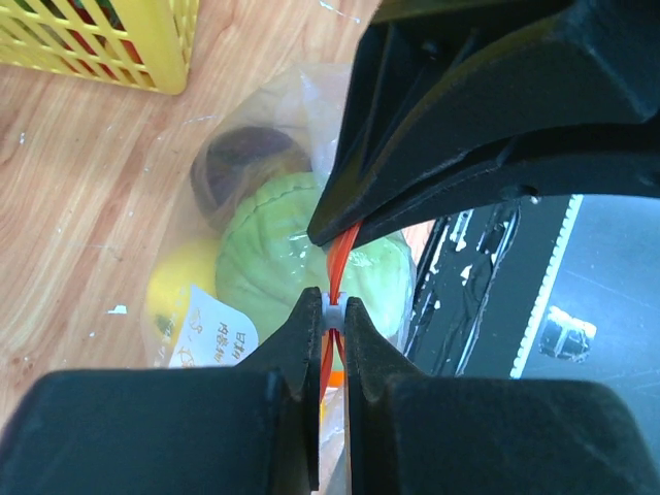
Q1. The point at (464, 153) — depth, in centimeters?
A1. Relative to the camera, the point at (464, 153) sits at a depth of 9.3 cm.

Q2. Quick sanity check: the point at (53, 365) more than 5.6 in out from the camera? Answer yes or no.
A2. Yes

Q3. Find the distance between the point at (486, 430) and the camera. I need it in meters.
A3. Looking through the camera, the point at (486, 430) is about 0.031 m away.

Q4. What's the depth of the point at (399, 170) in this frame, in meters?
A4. The z-distance from the camera to the point at (399, 170) is 0.105 m.

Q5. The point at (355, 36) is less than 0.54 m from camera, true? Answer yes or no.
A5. Yes

